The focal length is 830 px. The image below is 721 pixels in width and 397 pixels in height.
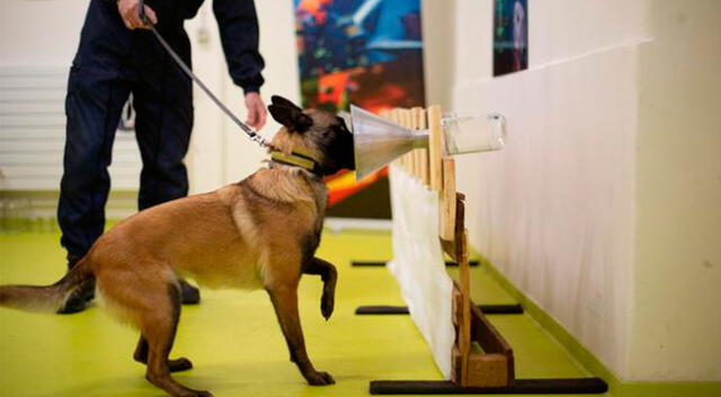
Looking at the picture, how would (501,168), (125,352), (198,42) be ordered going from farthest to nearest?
(198,42)
(501,168)
(125,352)

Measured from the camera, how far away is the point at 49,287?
2504mm

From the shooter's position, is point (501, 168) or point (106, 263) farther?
point (501, 168)

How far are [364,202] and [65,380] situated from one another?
386 centimetres

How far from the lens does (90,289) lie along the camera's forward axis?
8.43 ft

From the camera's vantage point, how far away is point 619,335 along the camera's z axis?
2574 mm

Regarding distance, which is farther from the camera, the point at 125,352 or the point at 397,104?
the point at 397,104

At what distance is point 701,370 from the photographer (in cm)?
253

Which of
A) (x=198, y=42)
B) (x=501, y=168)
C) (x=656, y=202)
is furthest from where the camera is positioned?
(x=198, y=42)

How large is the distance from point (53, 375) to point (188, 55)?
1.41 m

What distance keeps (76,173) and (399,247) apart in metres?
2.22

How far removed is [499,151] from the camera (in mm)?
4457

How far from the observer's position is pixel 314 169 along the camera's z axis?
2.73 meters

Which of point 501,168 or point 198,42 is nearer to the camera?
point 501,168

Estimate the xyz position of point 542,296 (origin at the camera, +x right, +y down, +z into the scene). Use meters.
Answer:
(0.79, 0.42, 3.60)

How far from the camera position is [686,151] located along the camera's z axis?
2439 mm

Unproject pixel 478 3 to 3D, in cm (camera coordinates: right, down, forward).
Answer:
(74, -123, 523)

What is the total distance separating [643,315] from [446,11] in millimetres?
4263

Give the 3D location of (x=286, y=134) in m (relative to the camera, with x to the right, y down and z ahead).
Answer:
(-0.24, -0.21, 2.71)

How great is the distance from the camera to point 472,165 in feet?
17.8

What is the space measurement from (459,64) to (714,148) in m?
3.70

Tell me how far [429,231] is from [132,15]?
131 cm

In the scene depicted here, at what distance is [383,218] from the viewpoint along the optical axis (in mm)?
6430
